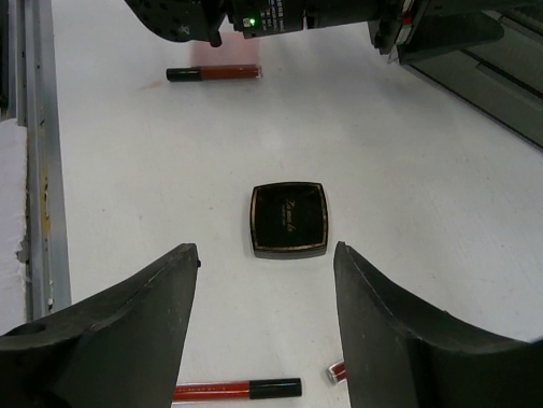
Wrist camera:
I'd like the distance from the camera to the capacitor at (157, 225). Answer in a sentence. The camera can't see the capacitor from here.
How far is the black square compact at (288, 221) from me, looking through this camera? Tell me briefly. 358 mm from the camera.
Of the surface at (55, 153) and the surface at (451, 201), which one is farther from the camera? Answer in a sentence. The surface at (55, 153) is farther.
